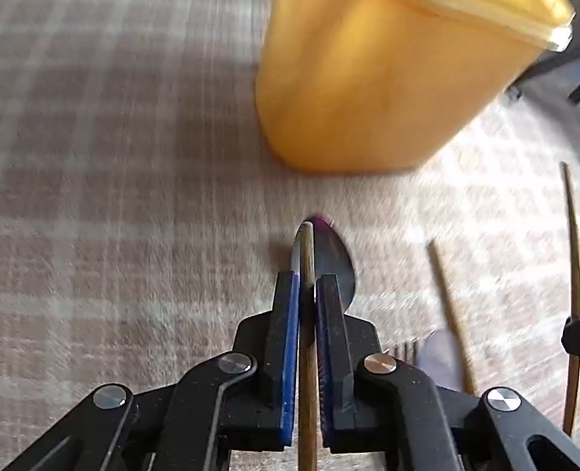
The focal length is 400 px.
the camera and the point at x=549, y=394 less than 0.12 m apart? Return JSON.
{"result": false}
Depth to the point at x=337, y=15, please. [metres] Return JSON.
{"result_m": 0.132}
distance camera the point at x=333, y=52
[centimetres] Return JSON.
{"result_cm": 14.8}
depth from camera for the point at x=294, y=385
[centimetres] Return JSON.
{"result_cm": 8.1}
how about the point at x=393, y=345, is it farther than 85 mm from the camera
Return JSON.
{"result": true}
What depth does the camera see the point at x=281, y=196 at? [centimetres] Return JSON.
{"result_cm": 21.9}
